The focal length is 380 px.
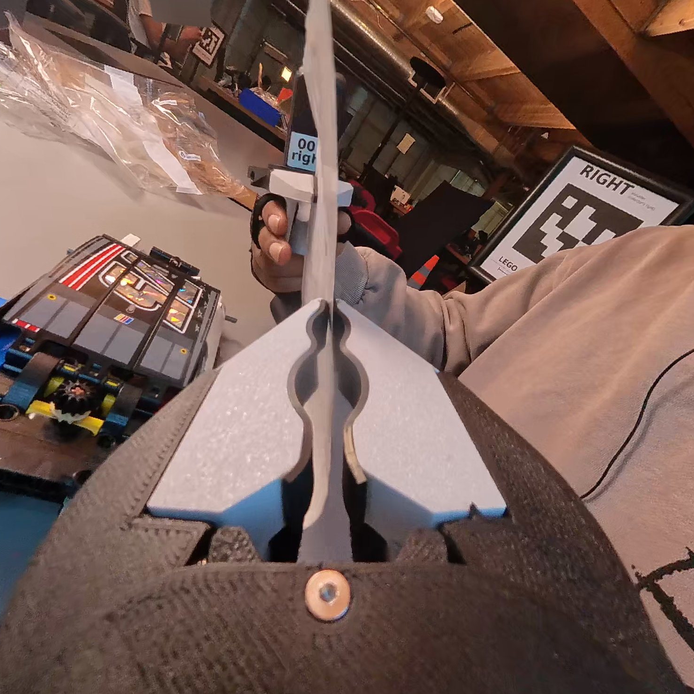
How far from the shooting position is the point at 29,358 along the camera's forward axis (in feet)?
0.455

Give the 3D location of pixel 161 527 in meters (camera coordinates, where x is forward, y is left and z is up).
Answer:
(0.061, 0.031, -0.030)

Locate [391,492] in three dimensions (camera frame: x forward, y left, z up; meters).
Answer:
(0.069, -0.008, -0.026)

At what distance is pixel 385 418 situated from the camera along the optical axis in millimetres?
84

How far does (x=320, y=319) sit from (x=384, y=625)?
0.282 feet

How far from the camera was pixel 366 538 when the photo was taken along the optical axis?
9.21 inches

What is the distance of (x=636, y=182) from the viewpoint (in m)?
0.673

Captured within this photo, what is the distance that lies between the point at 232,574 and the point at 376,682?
22 millimetres

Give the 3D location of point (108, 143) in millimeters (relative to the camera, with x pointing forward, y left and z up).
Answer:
(425, 282, 240)

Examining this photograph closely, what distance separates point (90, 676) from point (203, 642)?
0.48 inches

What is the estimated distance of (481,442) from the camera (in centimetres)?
7.9

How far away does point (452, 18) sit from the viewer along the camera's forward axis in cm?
480.9

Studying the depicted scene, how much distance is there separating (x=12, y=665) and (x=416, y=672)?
0.049 m

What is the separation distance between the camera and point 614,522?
237 mm

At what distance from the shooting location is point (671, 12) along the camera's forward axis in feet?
10.285

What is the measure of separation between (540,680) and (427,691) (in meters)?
0.013

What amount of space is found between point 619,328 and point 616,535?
162 millimetres

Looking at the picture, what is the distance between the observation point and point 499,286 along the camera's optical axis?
45.3 cm
